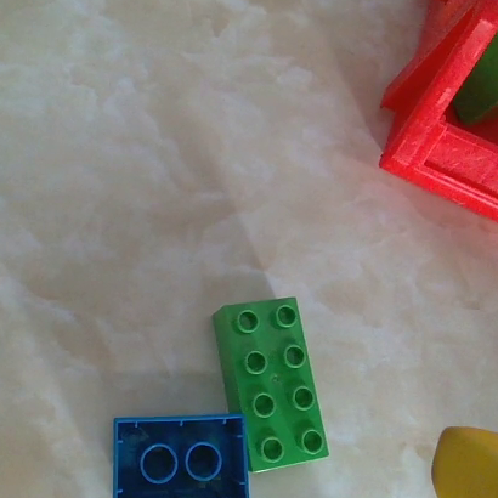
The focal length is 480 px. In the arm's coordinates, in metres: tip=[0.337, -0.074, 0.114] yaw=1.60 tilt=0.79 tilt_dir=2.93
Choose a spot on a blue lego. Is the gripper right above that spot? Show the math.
Blue lego: at (174, 462)
Going straight down, the gripper lands at: (143, 438)
Error right in the picture: about 0.011 m
Error up in the picture: about -0.008 m
Picture right, in the arm's axes = (cos(yaw), sin(yaw)) = (cos(1.60), sin(1.60)) = (-0.029, 1.000)
Picture up, in the arm's axes = (-sin(yaw), cos(yaw)) = (-1.000, -0.029)
Move = error right * picture right + error up * picture up = 0.011 * (-0.029, 1.000) + (-0.008) * (-1.000, -0.029) = (0.008, 0.011) m
Goal = tip + move = (0.337, -0.074) + (0.008, 0.011) = (0.345, -0.063) m
Length of the move = sqrt(0.008^2 + 0.011^2) = 0.014 m
Lined up (within 0.02 m)? 0.014 < 0.02, so yes
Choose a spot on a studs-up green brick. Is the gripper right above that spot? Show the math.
Studs-up green brick: at (261, 343)
Going straight down, the gripper lands at: (143, 438)
Error right in the picture: about 0.045 m
Error up in the picture: about 0.036 m
Picture right, in the arm's axes = (cos(yaw), sin(yaw)) = (cos(1.60), sin(1.60)) = (-0.029, 1.000)
Picture up, in the arm's axes = (-sin(yaw), cos(yaw)) = (-1.000, -0.029)
Move = error right * picture right + error up * picture up = 0.045 * (-0.029, 1.000) + 0.036 * (-1.000, -0.029) = (-0.037, 0.044) m
Goal = tip + move = (0.337, -0.074) + (-0.037, 0.044) = (0.300, -0.030) m
Length of the move = sqrt((-0.037)^2 + 0.044^2) = 0.057 m
Lined up (within 0.02 m)? 0.057 >= 0.02, so no
